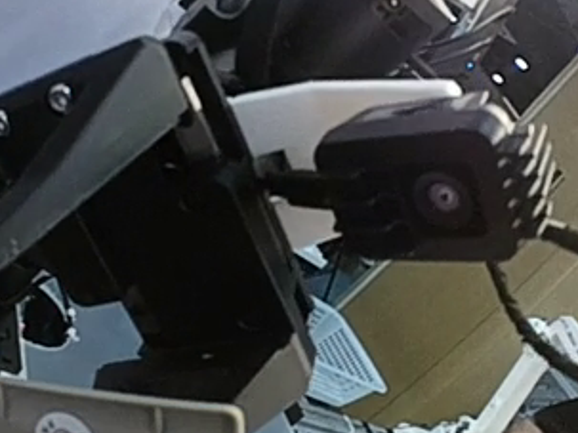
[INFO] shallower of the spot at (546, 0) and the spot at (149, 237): The spot at (149, 237).
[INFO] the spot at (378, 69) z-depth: 23cm.
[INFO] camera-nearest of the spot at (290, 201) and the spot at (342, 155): The spot at (342, 155).
